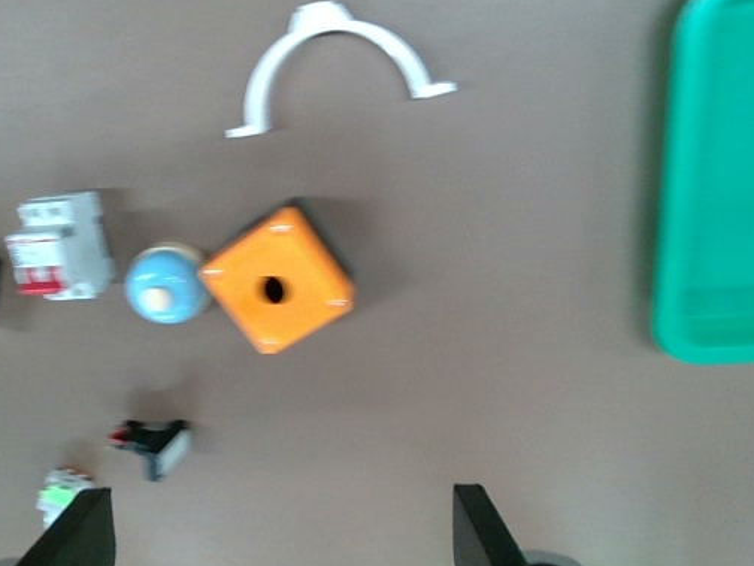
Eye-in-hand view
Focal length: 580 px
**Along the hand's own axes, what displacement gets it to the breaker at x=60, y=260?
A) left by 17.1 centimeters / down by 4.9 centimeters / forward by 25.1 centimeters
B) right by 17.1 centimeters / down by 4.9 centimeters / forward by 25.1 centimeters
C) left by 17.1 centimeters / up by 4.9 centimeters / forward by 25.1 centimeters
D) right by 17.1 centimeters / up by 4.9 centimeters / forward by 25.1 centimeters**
C)

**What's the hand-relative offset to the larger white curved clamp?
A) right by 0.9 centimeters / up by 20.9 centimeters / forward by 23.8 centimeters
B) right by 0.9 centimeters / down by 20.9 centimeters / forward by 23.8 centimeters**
A)

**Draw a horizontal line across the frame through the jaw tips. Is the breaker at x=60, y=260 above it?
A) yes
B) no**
A)

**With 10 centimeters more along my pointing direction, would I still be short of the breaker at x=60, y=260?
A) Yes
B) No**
A)

